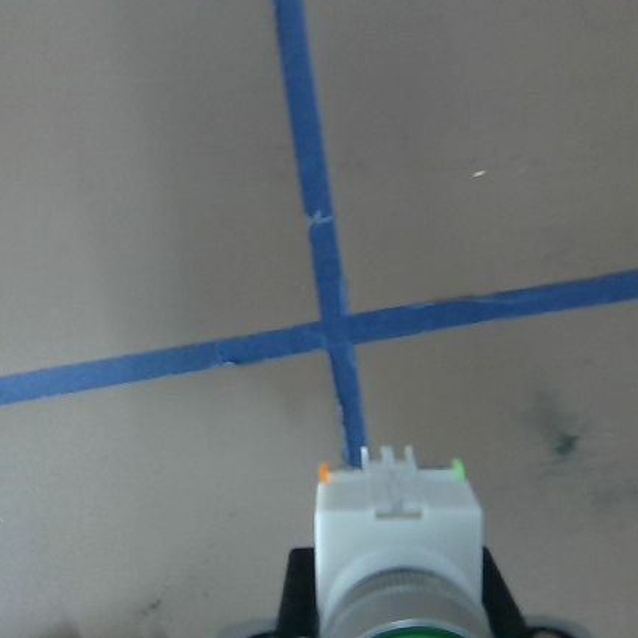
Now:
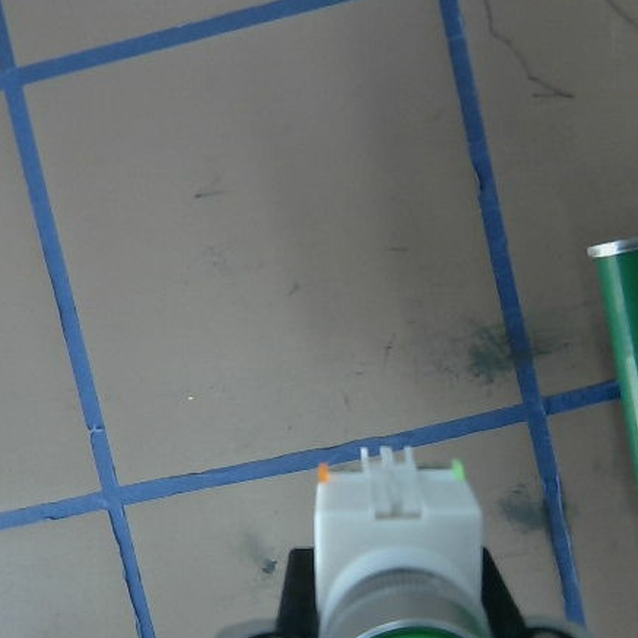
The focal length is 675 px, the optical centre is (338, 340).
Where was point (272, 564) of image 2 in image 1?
[570, 440]
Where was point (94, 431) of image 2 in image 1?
[316, 221]
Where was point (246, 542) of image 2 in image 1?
[538, 406]
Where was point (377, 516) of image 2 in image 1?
moved
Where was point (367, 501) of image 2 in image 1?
moved
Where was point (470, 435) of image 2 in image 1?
out of view
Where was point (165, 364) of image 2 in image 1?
[443, 114]
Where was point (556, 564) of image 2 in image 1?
out of view
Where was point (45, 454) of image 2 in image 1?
[231, 257]
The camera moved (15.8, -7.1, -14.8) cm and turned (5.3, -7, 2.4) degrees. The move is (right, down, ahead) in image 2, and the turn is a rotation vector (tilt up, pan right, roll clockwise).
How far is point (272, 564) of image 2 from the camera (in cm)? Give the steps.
Same point in image 1: (570, 440)
Lens distortion: small
Corrected for the turn = (570, 440) rotated by (-5.3, 7, -2.4) degrees = (678, 500)
Disparity in x = 678 - 272 = 406 px
Pixels from centre = 678 - 338 = 340 px
Depth = (focal length * move right - pixels from centre * move ahead) / disparity = (675 * 15.8 - 340 * (-14.8)) / 406 = (10665 - (-5032)) / 406 = 15697 / 406 = 38.7 cm
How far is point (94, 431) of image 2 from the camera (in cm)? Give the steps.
Same point in image 1: (316, 221)
Lens distortion: small
Corrected for the turn = (316, 221) rotated by (-5.3, 7, -2.4) degrees = (395, 284)
Disparity in x = 395 - 94 = 301 px
Pixels from centre = 395 - 338 = 57 px
Depth = (focal length * move right - pixels from centre * move ahead) / disparity = (675 * 15.8 - 57 * (-14.8)) / 301 = (10665 - (-843.6)) / 301 = 11508.6 / 301 = 38.2 cm
